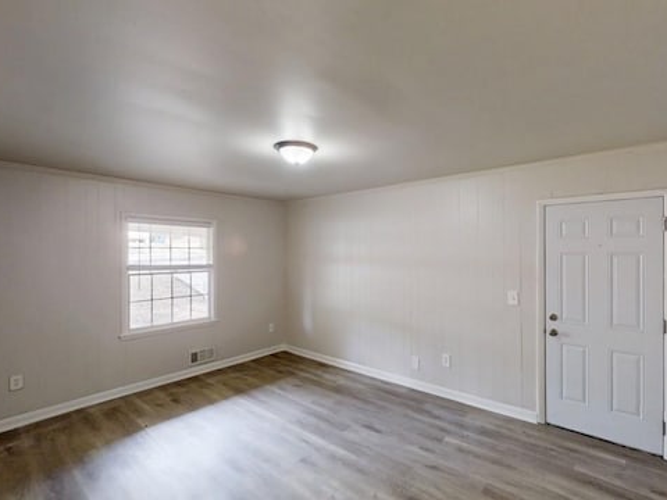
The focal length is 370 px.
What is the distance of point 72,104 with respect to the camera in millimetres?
2145

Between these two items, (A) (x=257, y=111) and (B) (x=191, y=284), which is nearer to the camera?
(A) (x=257, y=111)

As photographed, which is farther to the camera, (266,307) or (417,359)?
(266,307)

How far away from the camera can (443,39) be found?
1.39m

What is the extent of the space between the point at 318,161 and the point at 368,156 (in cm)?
48

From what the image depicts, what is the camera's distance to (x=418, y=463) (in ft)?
8.94

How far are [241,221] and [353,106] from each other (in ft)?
11.7

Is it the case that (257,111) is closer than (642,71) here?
No

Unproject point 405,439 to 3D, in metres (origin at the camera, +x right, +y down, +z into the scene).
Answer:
(0.61, 1.59, 3.06)

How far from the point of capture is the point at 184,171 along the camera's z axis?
150 inches

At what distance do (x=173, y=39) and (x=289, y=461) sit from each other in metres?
2.76

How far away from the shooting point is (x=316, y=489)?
2.48 meters

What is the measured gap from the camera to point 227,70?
1694mm

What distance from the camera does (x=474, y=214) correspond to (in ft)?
12.1

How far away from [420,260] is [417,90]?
2533mm

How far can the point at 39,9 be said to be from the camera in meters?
1.31

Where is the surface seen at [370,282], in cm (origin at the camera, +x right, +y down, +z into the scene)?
(48, 42, 470)

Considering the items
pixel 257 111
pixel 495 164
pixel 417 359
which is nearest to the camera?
pixel 257 111

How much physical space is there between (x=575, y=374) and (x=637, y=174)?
1708 mm

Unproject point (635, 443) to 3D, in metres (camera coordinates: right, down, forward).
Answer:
(2.36, 1.51, 2.73)

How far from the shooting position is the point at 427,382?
4072mm

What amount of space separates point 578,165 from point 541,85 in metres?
1.66

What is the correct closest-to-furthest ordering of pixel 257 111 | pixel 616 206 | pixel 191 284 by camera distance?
pixel 257 111
pixel 616 206
pixel 191 284
